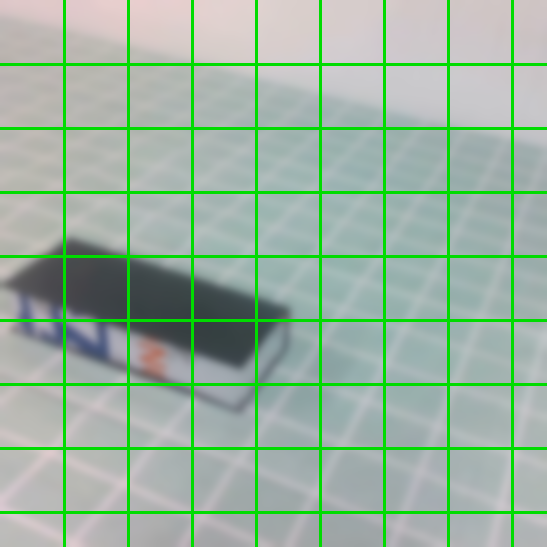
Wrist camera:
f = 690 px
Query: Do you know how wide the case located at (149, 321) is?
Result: around 78 mm
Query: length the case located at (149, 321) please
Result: around 184 mm
